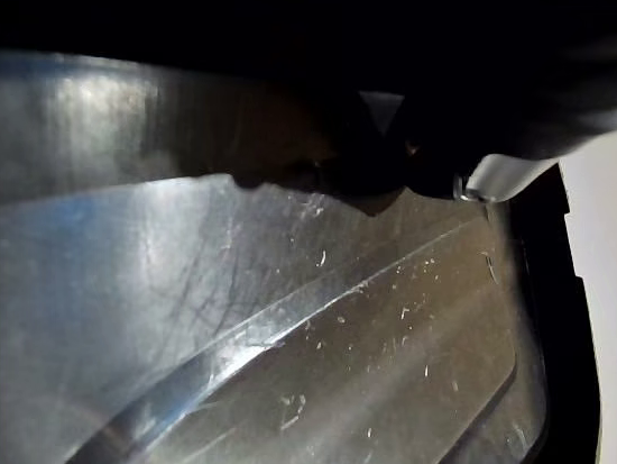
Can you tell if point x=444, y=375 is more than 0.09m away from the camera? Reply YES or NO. YES
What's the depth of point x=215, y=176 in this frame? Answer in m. About 0.091m
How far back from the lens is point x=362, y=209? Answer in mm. About 127mm
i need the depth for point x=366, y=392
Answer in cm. About 12.1cm
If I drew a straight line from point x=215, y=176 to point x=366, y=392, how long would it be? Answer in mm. About 90mm
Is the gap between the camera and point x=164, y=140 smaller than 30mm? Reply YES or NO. NO
